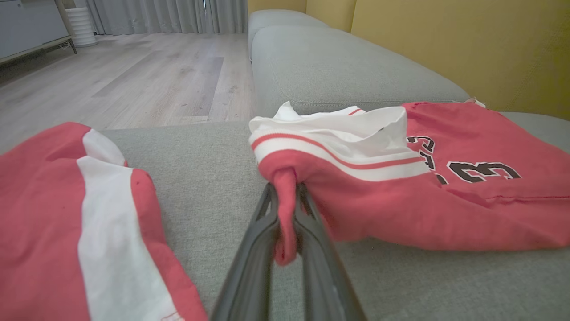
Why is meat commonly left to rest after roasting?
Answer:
Resting allows the juices to redistribute, so that less liquid is lost when the meat is carved.
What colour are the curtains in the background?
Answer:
Grey
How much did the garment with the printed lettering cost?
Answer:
The price of the garment cannot be determined from the photo.
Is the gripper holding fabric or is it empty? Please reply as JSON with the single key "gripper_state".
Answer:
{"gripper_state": "holding fabric"}
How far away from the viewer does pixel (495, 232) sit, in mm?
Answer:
approximately 151 mm
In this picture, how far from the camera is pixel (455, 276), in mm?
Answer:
approximately 144 mm
